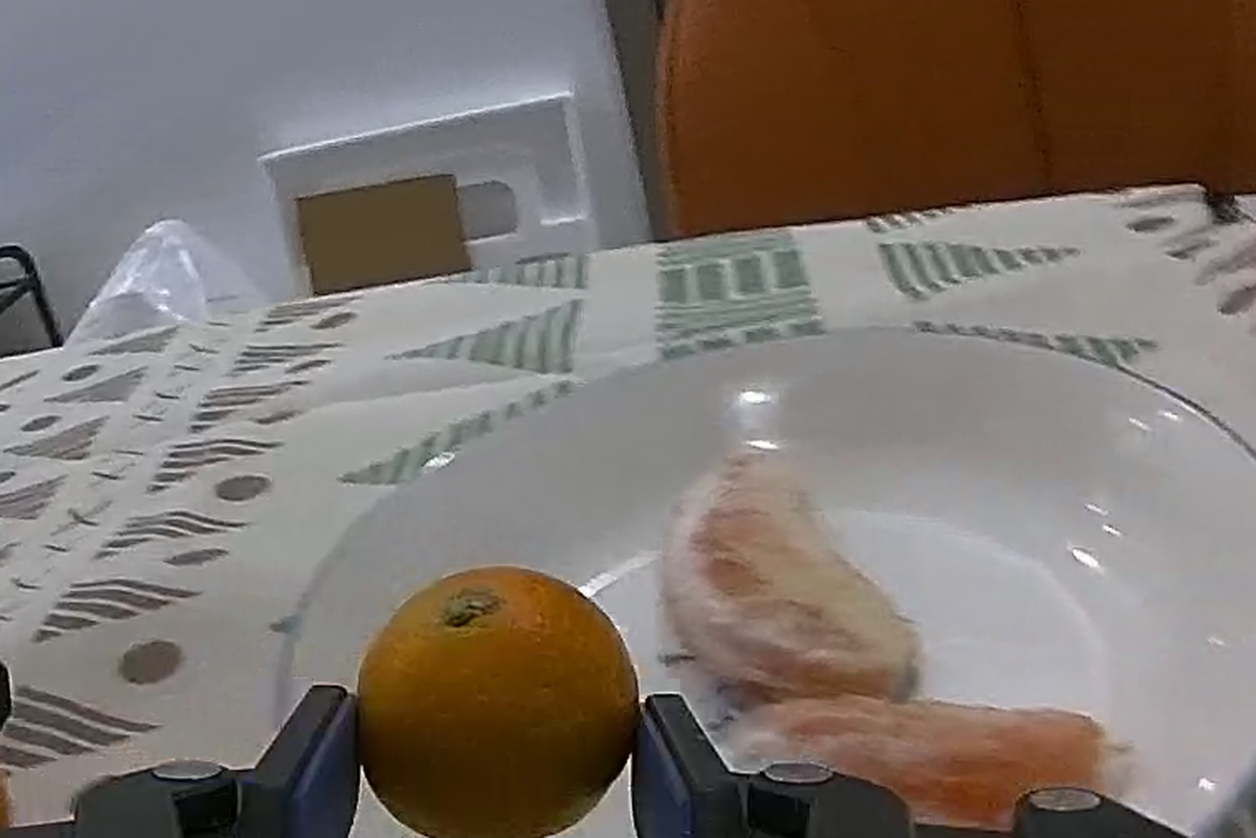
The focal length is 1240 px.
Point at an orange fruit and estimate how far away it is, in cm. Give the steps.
Position in the image: (500, 684)
Opposite edges: (357, 706), (636, 706)
Span in the image = 636 − 357 = 279 px
Physical span ≈ 3.0 cm
Distance = focal length × physical span ÷ span in the image = 1240 × 3.0 ÷ 279 = 13.3 cm
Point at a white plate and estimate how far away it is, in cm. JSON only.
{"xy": [1080, 541], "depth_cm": 25.2}
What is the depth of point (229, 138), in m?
1.776
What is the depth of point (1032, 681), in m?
0.230
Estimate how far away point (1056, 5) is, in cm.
67.0
